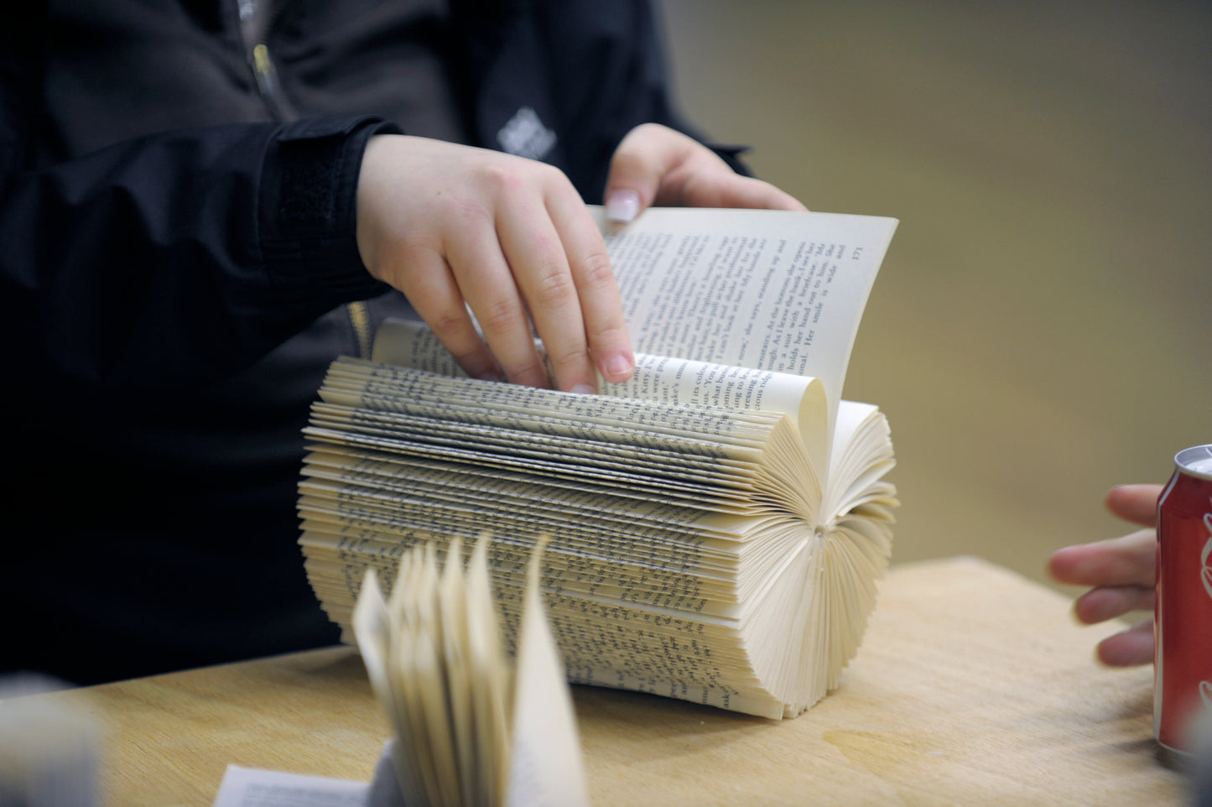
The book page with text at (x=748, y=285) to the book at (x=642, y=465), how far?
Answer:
0.081 m
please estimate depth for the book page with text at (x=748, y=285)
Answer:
0.477 m
